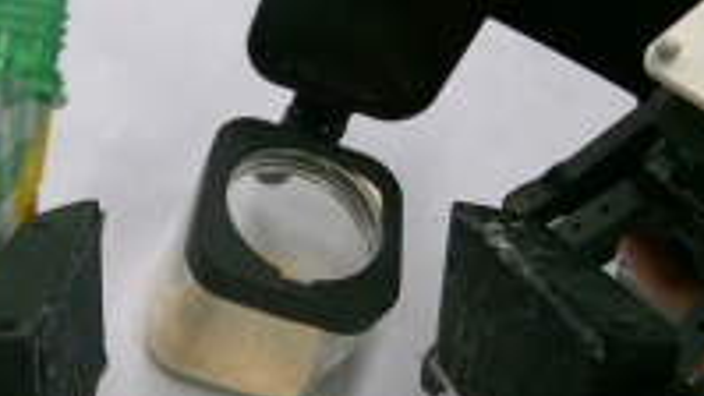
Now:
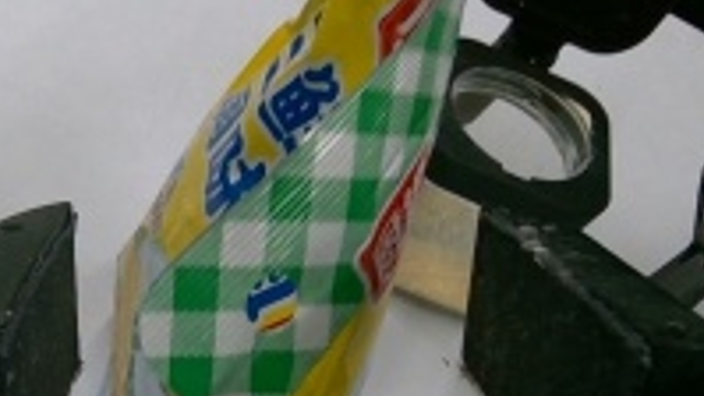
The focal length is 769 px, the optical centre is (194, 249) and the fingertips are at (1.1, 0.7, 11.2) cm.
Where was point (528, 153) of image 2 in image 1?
[326, 233]
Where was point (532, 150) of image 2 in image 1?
[331, 232]
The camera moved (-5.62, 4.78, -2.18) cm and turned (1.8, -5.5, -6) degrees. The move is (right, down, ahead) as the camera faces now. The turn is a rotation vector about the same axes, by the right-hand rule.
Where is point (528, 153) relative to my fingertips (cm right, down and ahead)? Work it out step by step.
Match in image 1: (326, 233)
Lens distortion: small
Corrected for the turn = (326, 233) rotated by (-1.8, 5.5, 6) degrees = (403, 275)
Shift in x = 403 − 528 = -125 px
Pixels from centre = 403 − 194 = 209 px
Depth = (focal length × move right − pixels from centre × move ahead) / shift = (769 × (-5.62) − 209 × (-2.18)) / (-125) = (-4321.78 − (-455.62)) / (-125) = -3866.16 / (-125) = 30.9 cm
Right of the camera = (x − centre x) × depth / focal length = (528 − 194) × 30.9 / 769 = 13.4 cm
Down from the camera = (y − centre y) × depth / focal length = (153 − 249) × 30.9 / 769 = -3.9 cm
Offset = (right, down, depth) − fingertips = (13.4, -3.9, 30.9) − (1.1, 0.7, 11.2) = (12.3, -4.6, 19.7) cm
Between the fingers? no
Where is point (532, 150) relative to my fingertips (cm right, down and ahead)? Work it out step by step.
Match in image 1: (331, 232)
Lens distortion: small
Corrected for the turn = (331, 232) rotated by (-1.8, 5.5, 6) degrees = (408, 275)
Shift in y = 275 − 150 = 125 px
Pixels from centre = 275 − 249 = 26 px
Depth = (focal length × move down − pixels from centre × move ahead) / shift = (769 × 4.78 − 26 × (-2.18)) / 125 = (3675.82 − (-56.68)) / 125 = 3732.5 / 125 = 29.9 cm
Right of the camera = (x − centre x) × depth / focal length = (532 − 194) × 29.9 / 769 = 13.1 cm
Down from the camera = (y − centre y) × depth / focal length = (150 − 249) × 29.9 / 769 = -3.8 cm
Offset = (right, down, depth) − fingertips = (13.1, -3.8, 29.9) − (1.1, 0.7, 11.2) = (12.0, -4.5, 18.7) cm
Between the fingers? no
